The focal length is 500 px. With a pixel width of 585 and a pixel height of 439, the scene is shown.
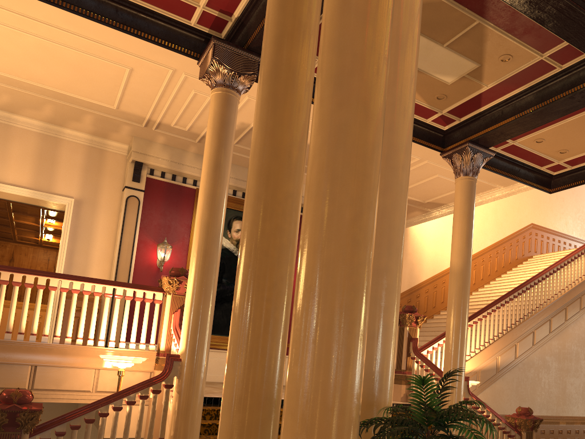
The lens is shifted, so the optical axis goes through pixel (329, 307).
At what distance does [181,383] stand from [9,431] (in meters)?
1.71

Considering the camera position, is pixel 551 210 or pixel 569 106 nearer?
pixel 569 106

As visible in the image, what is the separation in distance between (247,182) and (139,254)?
8.00m

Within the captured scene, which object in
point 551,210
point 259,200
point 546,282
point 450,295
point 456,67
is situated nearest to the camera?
point 259,200

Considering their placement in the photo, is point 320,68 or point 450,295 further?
point 450,295

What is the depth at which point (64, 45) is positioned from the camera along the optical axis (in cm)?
708

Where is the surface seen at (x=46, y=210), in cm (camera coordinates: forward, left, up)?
(1011, 583, 199)

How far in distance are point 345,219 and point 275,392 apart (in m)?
1.18

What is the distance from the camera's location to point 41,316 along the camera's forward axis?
46.3ft

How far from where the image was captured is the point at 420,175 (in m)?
10.8

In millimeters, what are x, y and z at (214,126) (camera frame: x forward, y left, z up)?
(6118, 1474, 2241)

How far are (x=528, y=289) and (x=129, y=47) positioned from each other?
29.2 feet

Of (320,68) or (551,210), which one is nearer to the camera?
(320,68)

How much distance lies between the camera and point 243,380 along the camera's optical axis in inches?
110

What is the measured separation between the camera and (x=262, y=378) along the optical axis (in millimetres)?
2813

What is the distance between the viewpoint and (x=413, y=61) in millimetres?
3530

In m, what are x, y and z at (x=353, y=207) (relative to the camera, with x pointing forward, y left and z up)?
(2.19, -0.09, 0.44)

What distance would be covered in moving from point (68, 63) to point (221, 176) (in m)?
3.70

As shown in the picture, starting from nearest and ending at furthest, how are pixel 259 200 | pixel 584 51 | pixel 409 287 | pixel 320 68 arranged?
1. pixel 320 68
2. pixel 259 200
3. pixel 584 51
4. pixel 409 287

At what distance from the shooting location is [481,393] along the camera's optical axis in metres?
10.2

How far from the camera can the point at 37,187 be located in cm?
957

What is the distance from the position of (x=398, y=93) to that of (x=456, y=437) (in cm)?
234

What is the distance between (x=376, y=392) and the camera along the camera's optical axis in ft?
10.5
